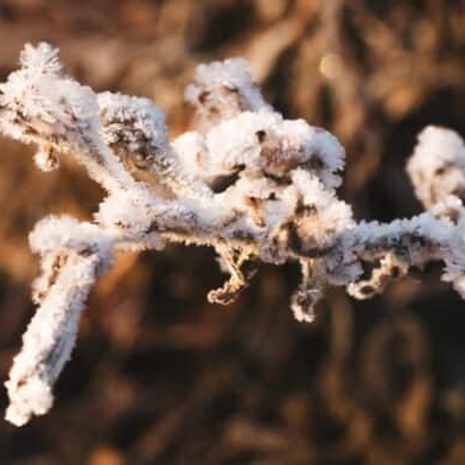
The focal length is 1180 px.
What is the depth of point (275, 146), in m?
0.16
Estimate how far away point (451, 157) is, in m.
0.20
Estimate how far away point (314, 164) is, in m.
0.16
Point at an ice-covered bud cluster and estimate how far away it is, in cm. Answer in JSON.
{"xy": [462, 180], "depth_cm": 20.3}
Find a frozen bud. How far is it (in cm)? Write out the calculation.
Pixel: (56, 116)
Endpoints: (14, 71), (122, 188)
Apparent size = √((122 - 14)² + (188 - 71)²) = 159 px
Actual size ≈ 2.2 cm
Depth = focal length × actual size / apparent size = 1180 × 2.2 / 159 = 16.3 cm
